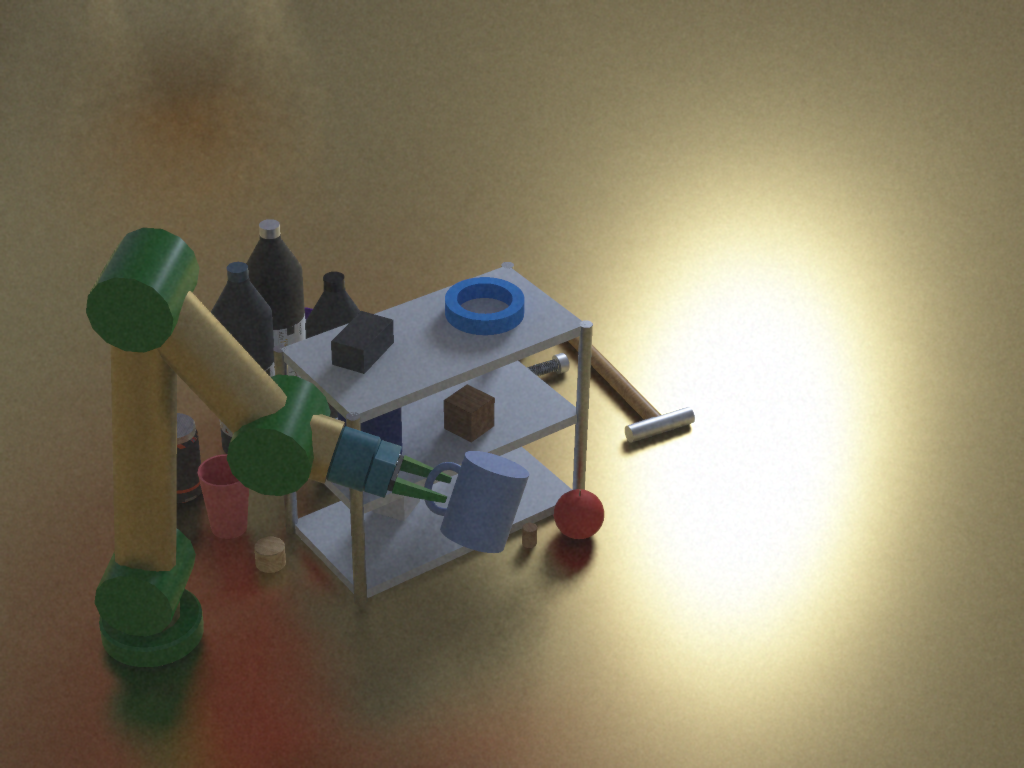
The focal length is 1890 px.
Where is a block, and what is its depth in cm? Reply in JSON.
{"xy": [469, 413], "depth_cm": 255.5}
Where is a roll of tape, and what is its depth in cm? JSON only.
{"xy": [479, 320], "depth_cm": 251.8}
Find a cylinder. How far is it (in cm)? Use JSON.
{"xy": [529, 535], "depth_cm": 264.1}
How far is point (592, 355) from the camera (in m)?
3.005
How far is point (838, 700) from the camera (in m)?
2.420
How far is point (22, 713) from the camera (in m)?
2.380
